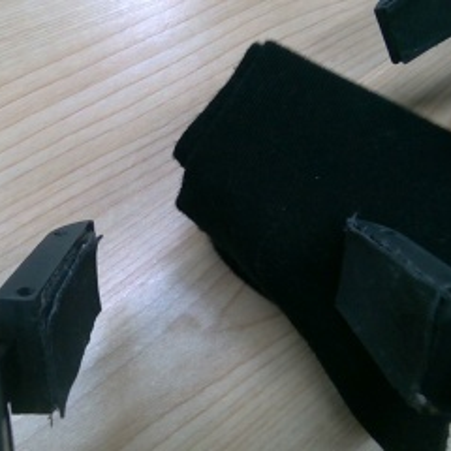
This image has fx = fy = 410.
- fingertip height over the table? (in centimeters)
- 2.6 centimeters.
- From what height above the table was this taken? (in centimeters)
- 13.1 centimeters.
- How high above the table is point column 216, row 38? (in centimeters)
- 0.0 centimeters.
